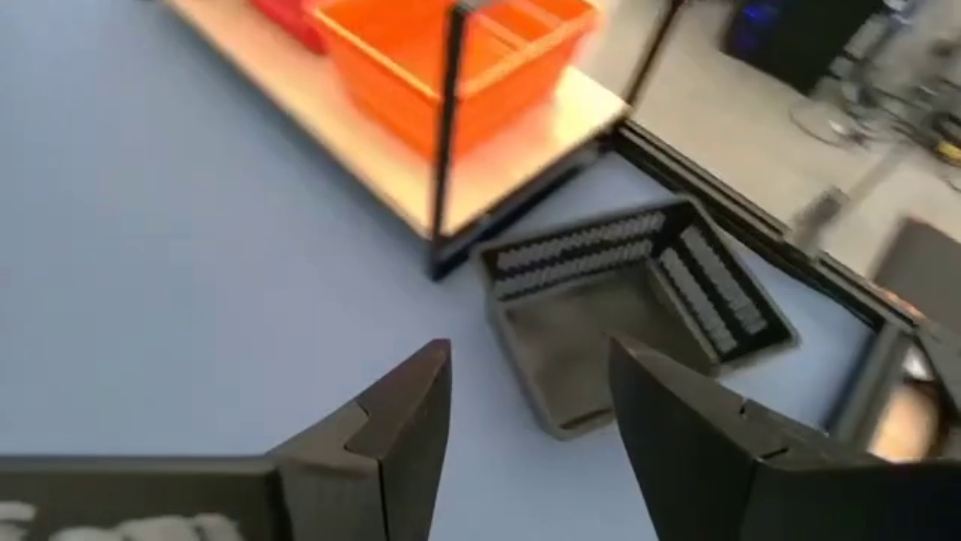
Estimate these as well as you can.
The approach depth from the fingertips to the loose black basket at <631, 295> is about 20.2 cm.
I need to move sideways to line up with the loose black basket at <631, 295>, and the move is 8.8 cm to the right.
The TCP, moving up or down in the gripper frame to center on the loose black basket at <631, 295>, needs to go 7.2 cm down.
